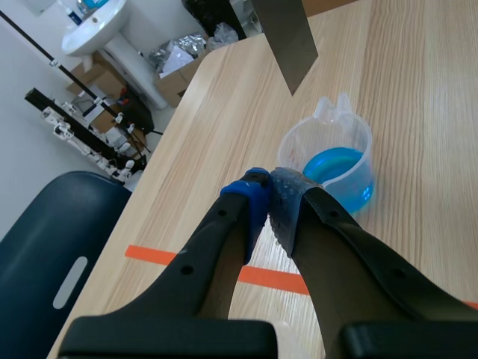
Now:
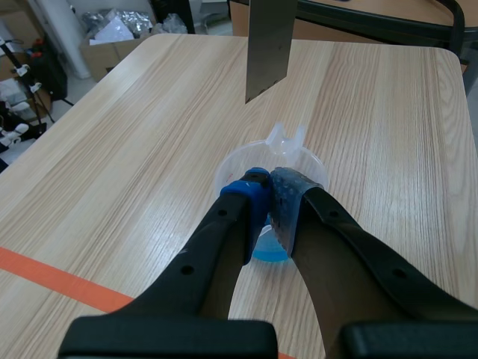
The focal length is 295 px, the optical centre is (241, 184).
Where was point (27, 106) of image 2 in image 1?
[128, 145]
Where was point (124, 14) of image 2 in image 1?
[180, 41]
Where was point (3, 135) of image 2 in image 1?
[118, 173]
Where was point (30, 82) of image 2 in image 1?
[126, 125]
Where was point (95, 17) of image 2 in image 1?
[158, 53]
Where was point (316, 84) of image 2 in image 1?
[360, 46]
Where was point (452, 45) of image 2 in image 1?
out of view
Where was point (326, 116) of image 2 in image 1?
[375, 73]
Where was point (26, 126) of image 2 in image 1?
[132, 162]
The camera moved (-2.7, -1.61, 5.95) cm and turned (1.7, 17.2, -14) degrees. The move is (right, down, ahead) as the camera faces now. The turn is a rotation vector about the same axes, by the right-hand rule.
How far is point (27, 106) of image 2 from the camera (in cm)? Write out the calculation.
Same point in image 1: (128, 145)
Lens distortion: small
With the camera's turn undone = (128, 145) rotated by (-1.7, -17.2, 14) degrees = (27, 105)
Shift in y = 105 − 106 = -1 px, too small to triangulate
Depth ≈ 174.6 cm
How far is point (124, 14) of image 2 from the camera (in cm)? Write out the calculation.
Same point in image 1: (180, 41)
Lens distortion: small
With the camera's turn undone = (180, 41) rotated by (-1.7, -17.2, 14) degrees = (122, 16)
Shift in x = 122 − 124 = -2 px, too small to triangulate
Depth ≈ 205.2 cm
